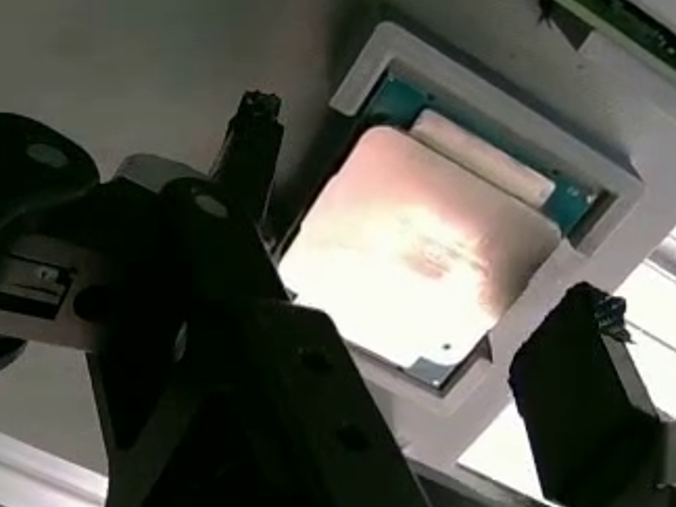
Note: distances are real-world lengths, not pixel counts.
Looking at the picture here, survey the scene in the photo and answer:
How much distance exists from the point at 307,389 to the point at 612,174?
3.52 inches

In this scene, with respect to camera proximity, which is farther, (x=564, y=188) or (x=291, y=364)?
(x=564, y=188)

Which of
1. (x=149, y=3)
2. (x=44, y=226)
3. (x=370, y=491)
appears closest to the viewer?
(x=370, y=491)

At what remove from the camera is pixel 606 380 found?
4.94 inches

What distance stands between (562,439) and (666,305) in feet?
0.239

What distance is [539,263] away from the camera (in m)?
0.155

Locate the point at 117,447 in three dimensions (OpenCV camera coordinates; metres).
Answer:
(-0.028, 0.025, 0.104)

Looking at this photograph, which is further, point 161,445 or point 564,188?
point 564,188

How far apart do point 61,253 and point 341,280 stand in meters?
0.070

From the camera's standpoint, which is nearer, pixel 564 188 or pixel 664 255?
pixel 564 188

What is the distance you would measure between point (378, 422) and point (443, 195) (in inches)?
2.87

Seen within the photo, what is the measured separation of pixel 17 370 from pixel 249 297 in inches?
4.58

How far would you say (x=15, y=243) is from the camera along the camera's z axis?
0.094m

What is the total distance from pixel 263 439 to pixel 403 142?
0.076 m

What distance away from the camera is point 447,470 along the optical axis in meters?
0.204

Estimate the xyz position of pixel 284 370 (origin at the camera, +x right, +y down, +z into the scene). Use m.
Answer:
(-0.005, 0.012, 0.084)

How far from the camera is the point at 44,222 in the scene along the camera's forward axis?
0.097m

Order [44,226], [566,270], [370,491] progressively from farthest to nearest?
[566,270]
[44,226]
[370,491]

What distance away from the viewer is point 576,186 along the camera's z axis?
151 millimetres

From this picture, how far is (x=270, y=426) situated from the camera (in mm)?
80

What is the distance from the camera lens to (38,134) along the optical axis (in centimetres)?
10.7

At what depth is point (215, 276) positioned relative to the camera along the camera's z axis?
100 millimetres

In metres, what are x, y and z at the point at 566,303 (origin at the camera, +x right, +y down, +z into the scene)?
(0.040, 0.009, 0.144)
